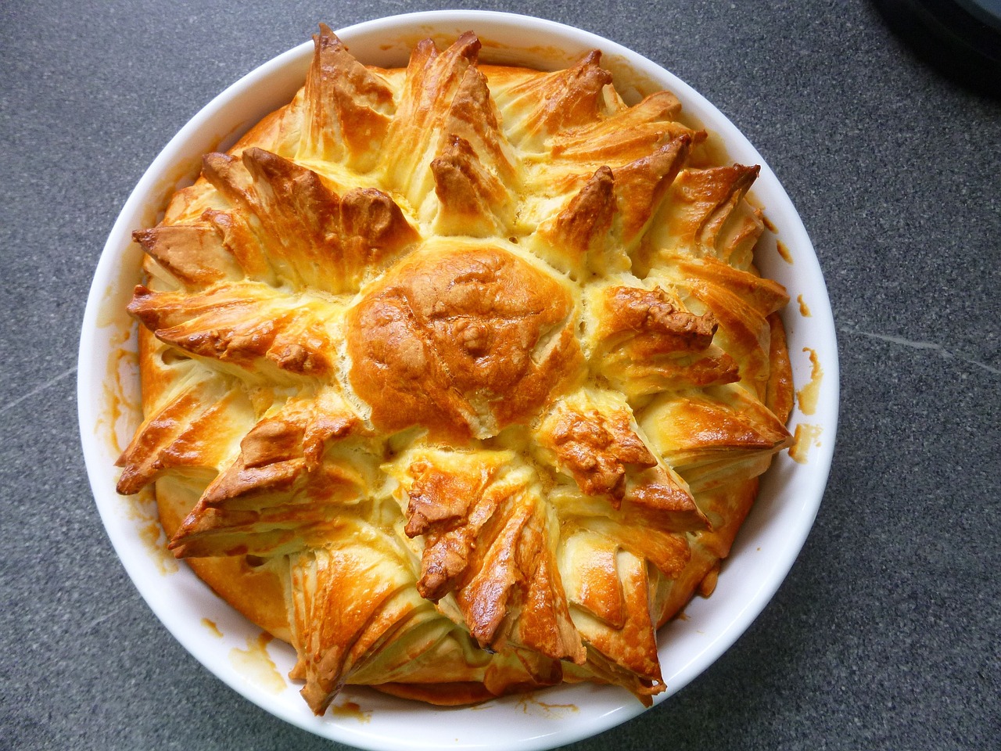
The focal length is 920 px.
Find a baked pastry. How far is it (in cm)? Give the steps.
Position in the image: (458, 376)
Opposite edges: (263, 627), (669, 96)
Size in pixels = sqrt((669 - 263)^2 + (627 - 96)^2) = 668 px
Actual size ≈ 25.0 cm
Depth = focal length * actual size / size in pixels = 920 * 25.0 / 668 = 34.4 cm
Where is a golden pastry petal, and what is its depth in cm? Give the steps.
Position in the image: (489, 547)
Opposite edges: (431, 450), (554, 658)
Size in pixels = sqrt((554 - 431)^2 + (658 - 450)^2) = 242 px
Actual size ≈ 8.4 cm
Depth = focal length * actual size / size in pixels = 920 * 8.4 / 242 = 31.9 cm
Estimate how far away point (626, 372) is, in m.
0.344
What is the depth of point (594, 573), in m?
0.342
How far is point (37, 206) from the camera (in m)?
0.469
